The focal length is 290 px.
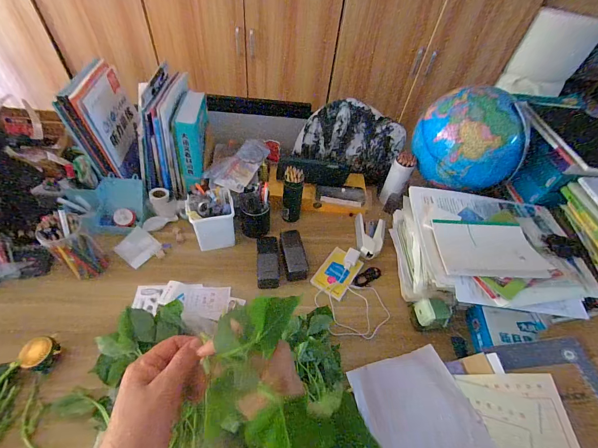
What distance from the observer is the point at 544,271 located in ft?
2.045

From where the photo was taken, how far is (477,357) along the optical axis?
613 millimetres

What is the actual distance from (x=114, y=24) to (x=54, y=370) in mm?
1270

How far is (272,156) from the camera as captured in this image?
92.7cm

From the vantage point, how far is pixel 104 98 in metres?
0.728

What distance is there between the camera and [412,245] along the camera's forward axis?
719 millimetres

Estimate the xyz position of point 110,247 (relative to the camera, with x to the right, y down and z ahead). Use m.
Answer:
(-0.482, 0.061, 0.746)

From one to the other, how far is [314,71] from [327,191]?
2.330ft

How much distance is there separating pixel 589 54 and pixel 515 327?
4.000ft

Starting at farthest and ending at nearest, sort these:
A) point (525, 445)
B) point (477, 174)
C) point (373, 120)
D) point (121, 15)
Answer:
point (121, 15)
point (373, 120)
point (477, 174)
point (525, 445)

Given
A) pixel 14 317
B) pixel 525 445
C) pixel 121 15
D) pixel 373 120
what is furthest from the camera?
pixel 121 15

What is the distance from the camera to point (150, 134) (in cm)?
70.7

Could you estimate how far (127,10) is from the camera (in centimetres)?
113.0

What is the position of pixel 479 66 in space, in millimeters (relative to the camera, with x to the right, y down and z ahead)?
(768, -669, 1239)

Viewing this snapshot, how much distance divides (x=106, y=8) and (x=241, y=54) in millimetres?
535

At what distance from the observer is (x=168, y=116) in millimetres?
706

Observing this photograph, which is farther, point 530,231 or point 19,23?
point 19,23

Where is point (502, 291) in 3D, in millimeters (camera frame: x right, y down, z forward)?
(418, 138, 598)

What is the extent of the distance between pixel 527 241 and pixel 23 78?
1986 mm

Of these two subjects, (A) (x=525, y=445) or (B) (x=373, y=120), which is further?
(B) (x=373, y=120)

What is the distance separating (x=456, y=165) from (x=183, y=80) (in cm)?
76.3

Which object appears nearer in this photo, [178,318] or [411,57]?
[178,318]

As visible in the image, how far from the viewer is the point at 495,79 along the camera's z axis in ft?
4.144
